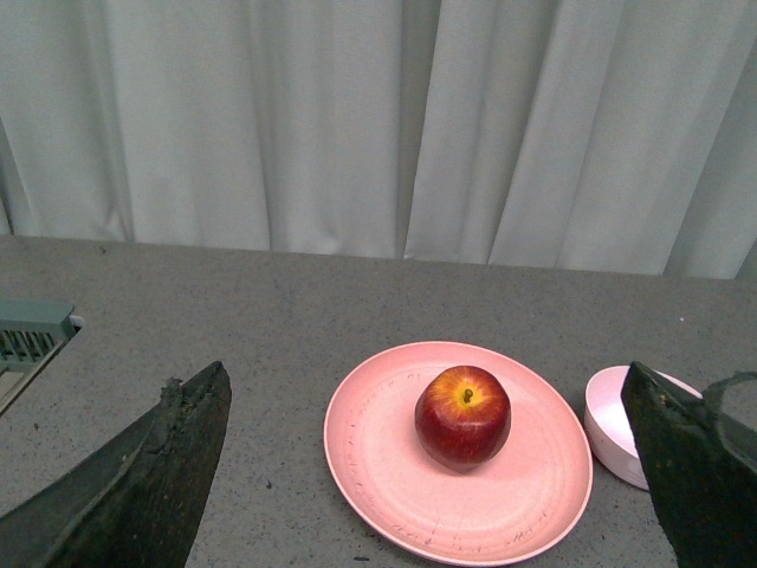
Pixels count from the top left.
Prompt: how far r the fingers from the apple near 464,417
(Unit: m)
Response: about 0.283 meters

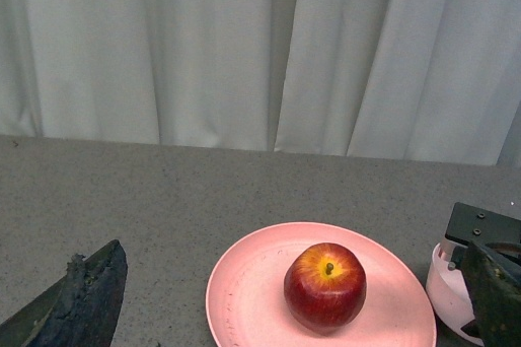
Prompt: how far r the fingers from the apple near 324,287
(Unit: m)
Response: about 0.280 meters

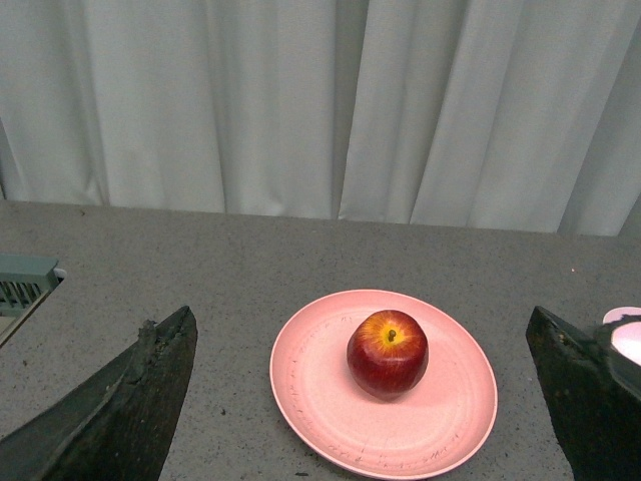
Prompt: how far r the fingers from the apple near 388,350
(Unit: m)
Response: about 0.283 meters

